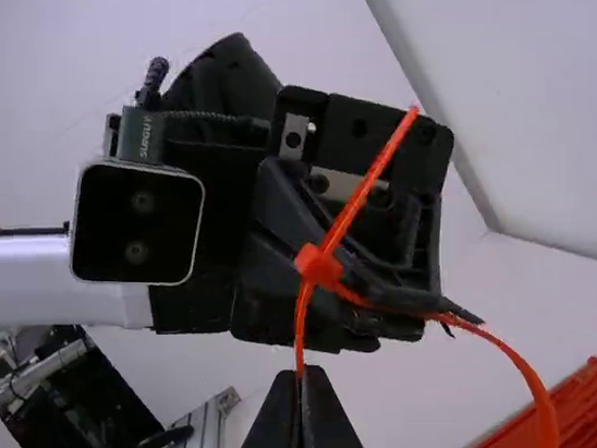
> Camera distance of the spot at pixel (24,293)?
Options: 18.0 in | 10.1 in | 5.6 in
10.1 in
> Camera distance of the spot at pixel (227,362)?
Options: 80.6 in | 20.9 in | 51.4 in | 32.7 in
32.7 in
> Camera distance of the spot at pixel (11,235)?
Options: 10.7 in | 6.6 in
10.7 in
> Camera distance of the spot at pixel (467,173)?
Options: 18.2 in | 9.7 in | 34.0 in | 63.8 in
34.0 in
